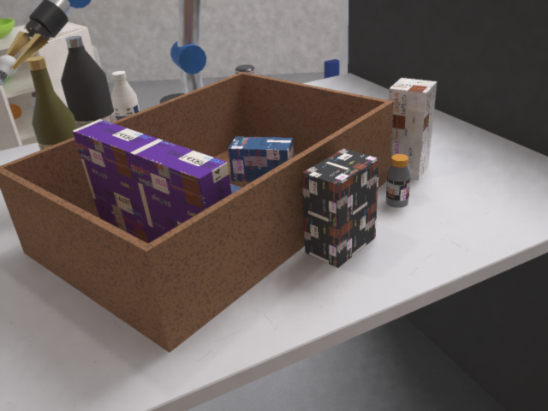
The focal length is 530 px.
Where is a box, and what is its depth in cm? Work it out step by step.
Location: (340, 205)
Edges: (336, 266), (341, 150)
Size in the image = sqrt((341 - 336)^2 + (266 - 150)^2) = 116 px
Physical size ≈ 19.0 cm
Distance = focal length * physical size / size in the image = 530 * 19.0 / 116 = 86.8 cm
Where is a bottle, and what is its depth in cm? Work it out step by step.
Location: (398, 181)
Edges: (396, 207), (400, 154)
Size in the image = sqrt((400 - 396)^2 + (207 - 154)^2) = 53 px
Physical size ≈ 10.2 cm
Distance = focal length * physical size / size in the image = 530 * 10.2 / 53 = 102.0 cm
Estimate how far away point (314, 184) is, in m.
0.812
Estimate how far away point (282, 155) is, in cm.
107.9
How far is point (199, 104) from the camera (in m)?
1.158
